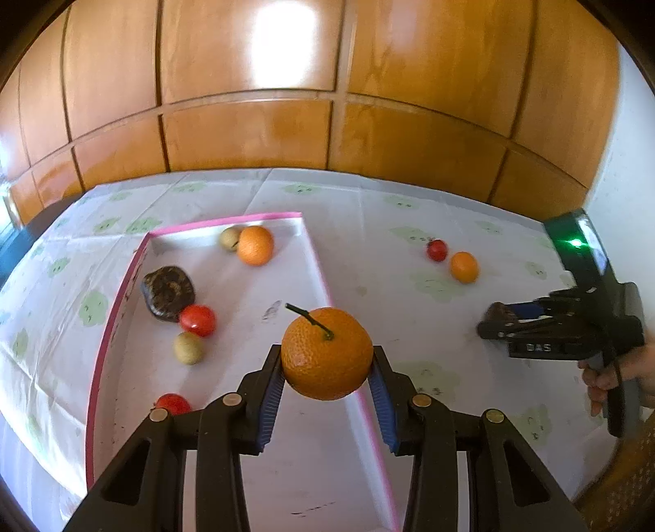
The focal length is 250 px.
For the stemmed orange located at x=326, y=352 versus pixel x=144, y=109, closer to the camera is the stemmed orange located at x=326, y=352.
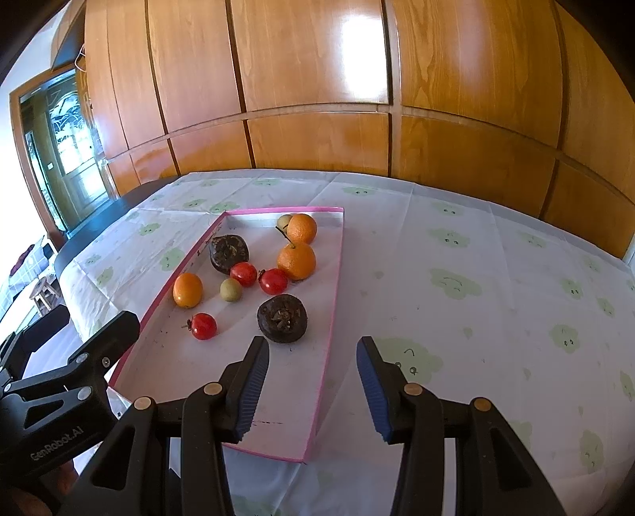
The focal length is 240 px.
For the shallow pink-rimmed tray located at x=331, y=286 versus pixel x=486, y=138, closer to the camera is the shallow pink-rimmed tray located at x=331, y=286.
